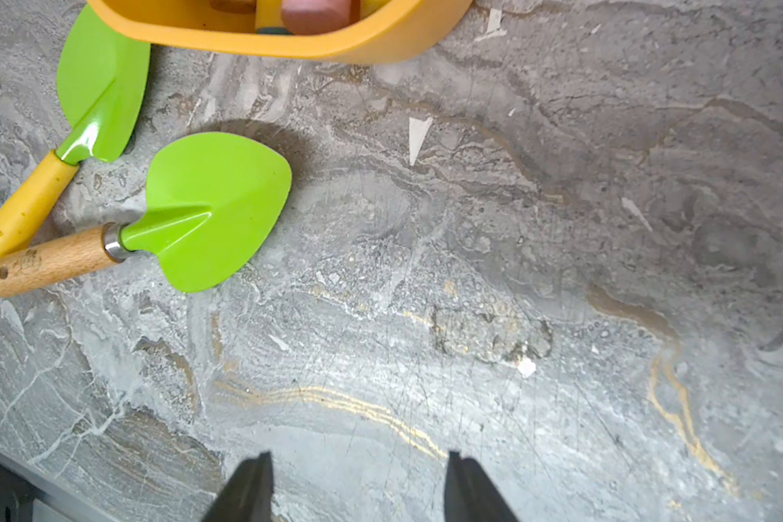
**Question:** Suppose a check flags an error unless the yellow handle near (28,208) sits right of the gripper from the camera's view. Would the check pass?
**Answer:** no

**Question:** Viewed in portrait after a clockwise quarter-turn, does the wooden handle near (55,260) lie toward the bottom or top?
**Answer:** top

